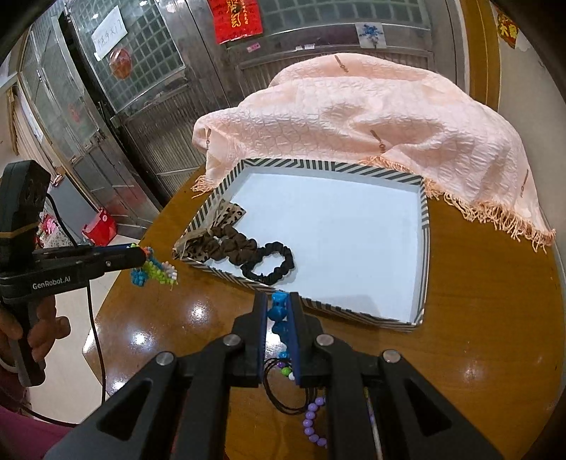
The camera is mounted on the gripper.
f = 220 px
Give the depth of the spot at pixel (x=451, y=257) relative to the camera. approx. 0.216 meters
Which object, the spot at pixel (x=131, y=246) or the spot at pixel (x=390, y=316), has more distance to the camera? the spot at pixel (x=390, y=316)
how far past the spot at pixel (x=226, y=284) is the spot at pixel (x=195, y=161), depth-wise approx. 0.736 meters
